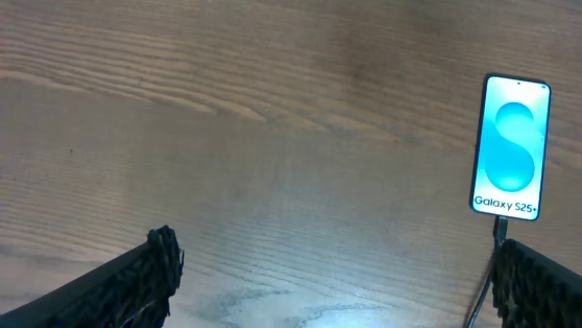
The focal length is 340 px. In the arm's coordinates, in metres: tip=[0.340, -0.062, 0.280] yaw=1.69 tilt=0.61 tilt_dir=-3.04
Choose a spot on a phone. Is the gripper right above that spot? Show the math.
Phone: at (511, 149)
Where the gripper would land: (331, 208)
Gap right in the image ≈ 0.200 m
Gap up in the image ≈ 0.067 m
Image right, in the arm's axes = (cos(yaw), sin(yaw)) = (cos(1.69), sin(1.69)) = (-0.119, 0.993)
Image up, in the arm's axes = (-sin(yaw), cos(yaw)) = (-0.993, -0.119)
Move = gap right × image right + gap up × image up = 0.200 × (-0.119, 0.993) + 0.067 × (-0.993, -0.119) = (-0.090, 0.191) m
Target = tip + move = (0.340, -0.062) + (-0.090, 0.191) = (0.250, 0.129) m
Distance to move = √((-0.090)² + 0.191²) = 0.211 m
Lined up (within 0.02 m)? 0.211 ≥ 0.02, so no
